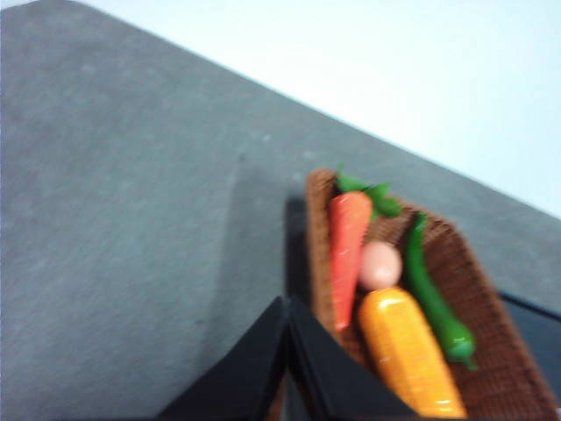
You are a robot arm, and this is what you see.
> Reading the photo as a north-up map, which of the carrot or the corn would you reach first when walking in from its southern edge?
the corn
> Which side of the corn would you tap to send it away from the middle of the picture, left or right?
left
